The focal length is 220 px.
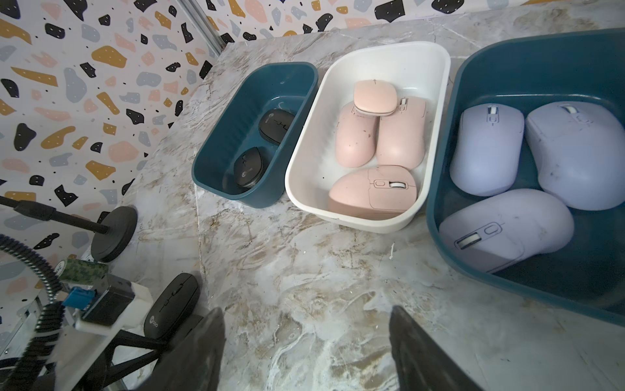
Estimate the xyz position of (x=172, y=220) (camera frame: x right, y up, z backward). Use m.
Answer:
(-0.266, -0.048, -0.428)

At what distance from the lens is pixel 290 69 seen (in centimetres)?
38.7

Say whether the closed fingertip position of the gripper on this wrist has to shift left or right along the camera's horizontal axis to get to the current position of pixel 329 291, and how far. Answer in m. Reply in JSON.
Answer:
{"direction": "right", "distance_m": 0.026}

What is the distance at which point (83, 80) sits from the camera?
0.488m

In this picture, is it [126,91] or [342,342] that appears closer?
[342,342]

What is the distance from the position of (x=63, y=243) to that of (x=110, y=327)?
511 millimetres

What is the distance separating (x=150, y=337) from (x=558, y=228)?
0.465m

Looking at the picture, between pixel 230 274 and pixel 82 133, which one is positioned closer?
pixel 230 274

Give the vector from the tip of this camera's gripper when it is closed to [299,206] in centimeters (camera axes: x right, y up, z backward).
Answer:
(-1.0, 3.8, -15.5)

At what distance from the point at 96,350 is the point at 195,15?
74.3 cm

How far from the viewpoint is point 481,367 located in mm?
189

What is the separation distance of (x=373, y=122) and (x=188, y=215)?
1.187 ft

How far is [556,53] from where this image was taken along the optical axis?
0.737 feet

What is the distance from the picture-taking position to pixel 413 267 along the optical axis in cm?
24.0

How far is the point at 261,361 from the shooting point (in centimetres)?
25.9

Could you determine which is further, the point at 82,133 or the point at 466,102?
the point at 82,133

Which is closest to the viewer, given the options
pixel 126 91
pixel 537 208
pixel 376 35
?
pixel 537 208

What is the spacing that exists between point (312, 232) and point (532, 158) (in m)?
0.259

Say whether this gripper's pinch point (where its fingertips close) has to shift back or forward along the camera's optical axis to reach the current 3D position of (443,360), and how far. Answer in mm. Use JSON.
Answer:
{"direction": "back", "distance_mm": 30}

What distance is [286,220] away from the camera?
1.072 ft

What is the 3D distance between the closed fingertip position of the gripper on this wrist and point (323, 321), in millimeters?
179

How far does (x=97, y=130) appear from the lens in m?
0.524

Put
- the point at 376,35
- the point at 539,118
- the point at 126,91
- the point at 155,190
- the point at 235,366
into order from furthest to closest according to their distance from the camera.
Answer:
1. the point at 126,91
2. the point at 155,190
3. the point at 376,35
4. the point at 235,366
5. the point at 539,118

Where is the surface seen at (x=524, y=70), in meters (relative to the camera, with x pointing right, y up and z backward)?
(0.244, 0.130, -0.245)

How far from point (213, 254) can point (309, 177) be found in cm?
19.8

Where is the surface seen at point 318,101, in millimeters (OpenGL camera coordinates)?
(15, 123, -312)

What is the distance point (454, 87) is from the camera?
23.3 centimetres
